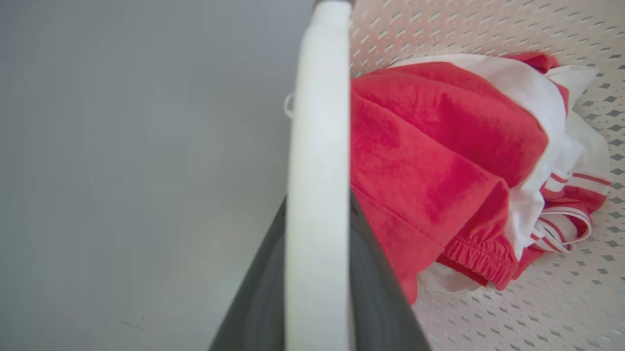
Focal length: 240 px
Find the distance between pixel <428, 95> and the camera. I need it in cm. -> 11.7cm
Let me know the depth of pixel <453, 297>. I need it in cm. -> 16.6cm
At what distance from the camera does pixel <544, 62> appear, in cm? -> 14.3cm
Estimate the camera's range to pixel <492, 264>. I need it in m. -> 0.129m
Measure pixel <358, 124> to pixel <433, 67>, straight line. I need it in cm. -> 6.0cm
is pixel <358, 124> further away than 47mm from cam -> Yes
